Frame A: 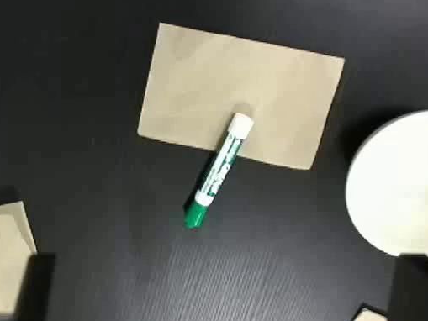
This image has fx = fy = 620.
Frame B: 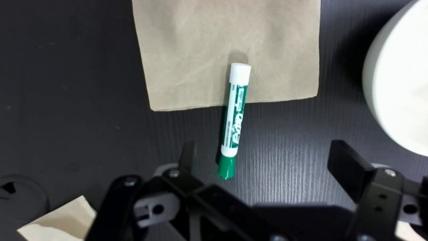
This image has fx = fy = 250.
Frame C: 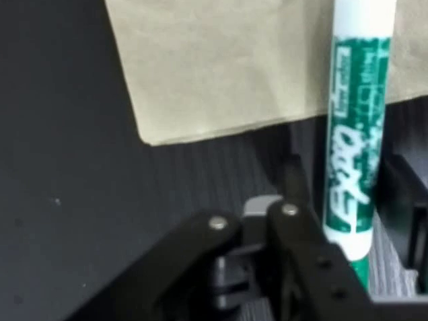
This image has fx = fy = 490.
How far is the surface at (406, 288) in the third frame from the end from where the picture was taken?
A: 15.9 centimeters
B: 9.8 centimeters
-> A
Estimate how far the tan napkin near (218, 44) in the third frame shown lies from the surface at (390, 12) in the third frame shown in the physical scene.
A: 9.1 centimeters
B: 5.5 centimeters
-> B
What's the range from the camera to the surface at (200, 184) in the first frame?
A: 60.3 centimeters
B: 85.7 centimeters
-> A
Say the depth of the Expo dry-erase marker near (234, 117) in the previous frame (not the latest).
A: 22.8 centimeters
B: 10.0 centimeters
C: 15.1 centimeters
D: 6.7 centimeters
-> A
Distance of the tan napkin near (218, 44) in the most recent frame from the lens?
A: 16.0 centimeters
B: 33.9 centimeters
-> A
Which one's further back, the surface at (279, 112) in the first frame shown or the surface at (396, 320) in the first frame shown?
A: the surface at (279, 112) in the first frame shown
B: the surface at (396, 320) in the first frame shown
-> A
